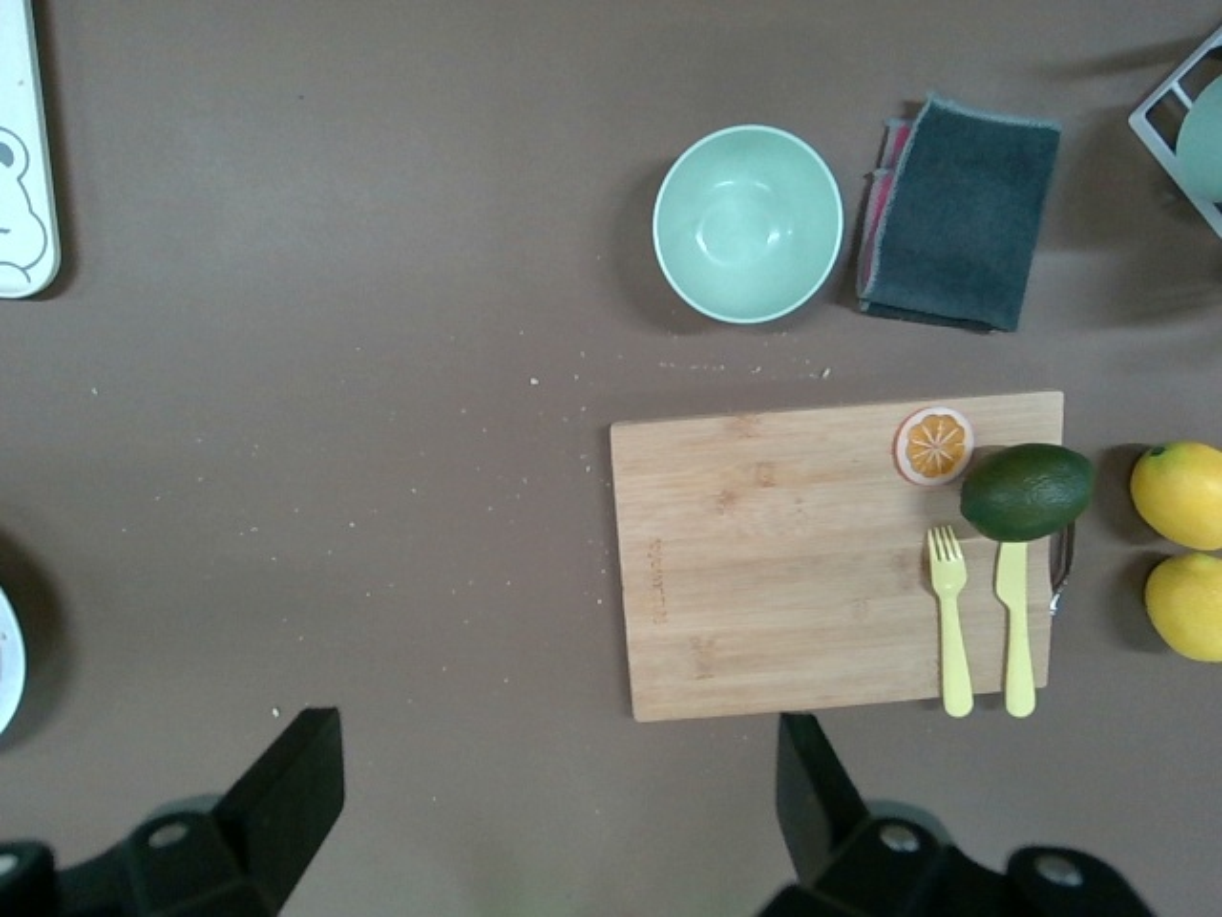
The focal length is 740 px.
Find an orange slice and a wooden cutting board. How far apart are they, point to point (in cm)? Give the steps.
Orange slice: pixel (936, 440), depth ≈ 53.3 cm
Wooden cutting board: pixel (778, 593), depth ≈ 56.0 cm
Gap in the image plane ≈ 15.9 cm
Depth gap = 56.0 − 53.3 = 2.7 cm
Distance = √(gap in the image plane² + depth gap²) = √(15.9² + 2.7²) = 16.1 cm
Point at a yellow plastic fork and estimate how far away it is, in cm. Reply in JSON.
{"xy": [948, 572], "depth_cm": 54.6}
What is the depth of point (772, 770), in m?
0.607
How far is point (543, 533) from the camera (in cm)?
56.3
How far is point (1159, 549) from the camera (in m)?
0.570
